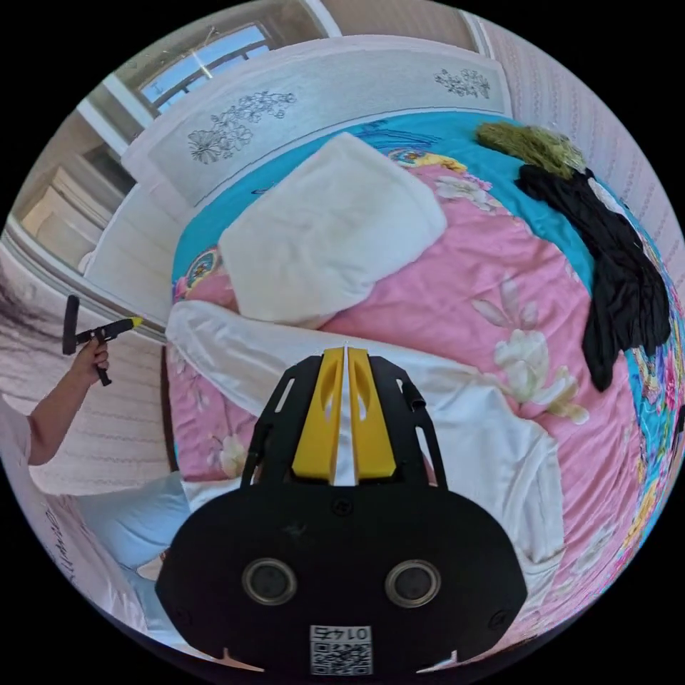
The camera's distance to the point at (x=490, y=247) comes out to 0.268 meters.
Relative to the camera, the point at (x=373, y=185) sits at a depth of 0.208 meters.
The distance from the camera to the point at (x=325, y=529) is 0.039 meters.
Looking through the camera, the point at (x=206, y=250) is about 0.561 meters away.
